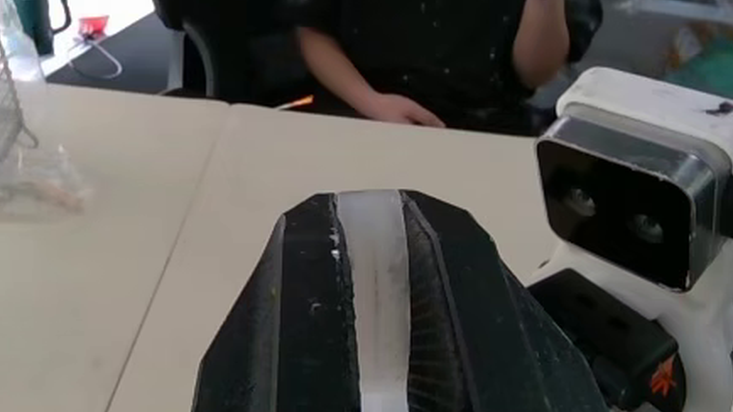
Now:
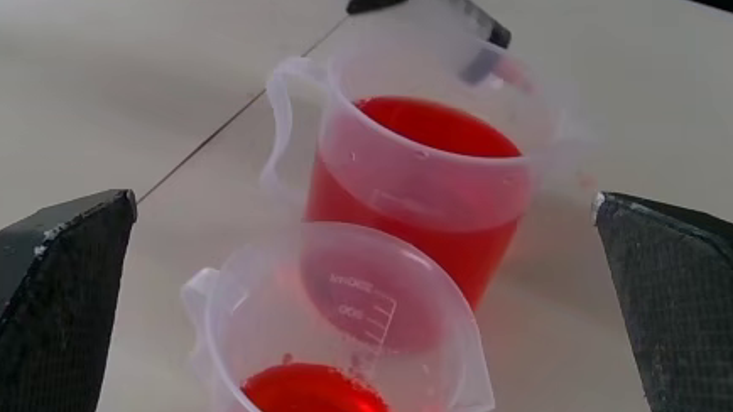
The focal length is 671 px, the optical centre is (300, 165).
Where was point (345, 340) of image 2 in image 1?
out of view
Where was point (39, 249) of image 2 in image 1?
on the gripper
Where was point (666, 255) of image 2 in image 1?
on the gripper
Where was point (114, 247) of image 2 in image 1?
on the gripper
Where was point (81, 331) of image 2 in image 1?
on the gripper
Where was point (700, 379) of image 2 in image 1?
on the gripper
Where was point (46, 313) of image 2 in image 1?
on the gripper
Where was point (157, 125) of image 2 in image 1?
out of view
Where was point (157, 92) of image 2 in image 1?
out of view
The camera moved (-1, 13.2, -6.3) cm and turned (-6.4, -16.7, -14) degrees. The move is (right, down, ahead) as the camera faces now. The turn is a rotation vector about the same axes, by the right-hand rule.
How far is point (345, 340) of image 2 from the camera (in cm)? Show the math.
Same point in image 1: out of view, so can't triangulate
Depth ≈ 23.3 cm
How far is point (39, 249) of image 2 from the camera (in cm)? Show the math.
Same point in image 1: it moves with the camera, so can't triangulate
Depth ≈ 7.2 cm
